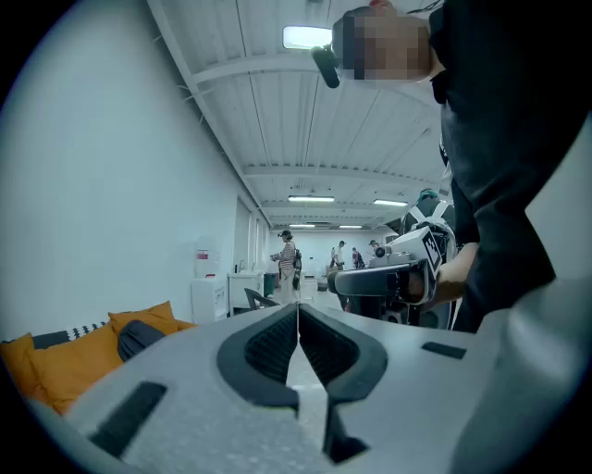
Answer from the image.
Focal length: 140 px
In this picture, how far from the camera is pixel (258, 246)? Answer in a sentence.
Pixel (258, 246) sits about 4.16 m away.
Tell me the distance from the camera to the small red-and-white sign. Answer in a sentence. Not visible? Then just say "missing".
The small red-and-white sign sits about 1.32 m away.
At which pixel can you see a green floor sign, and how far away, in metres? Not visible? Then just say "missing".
missing
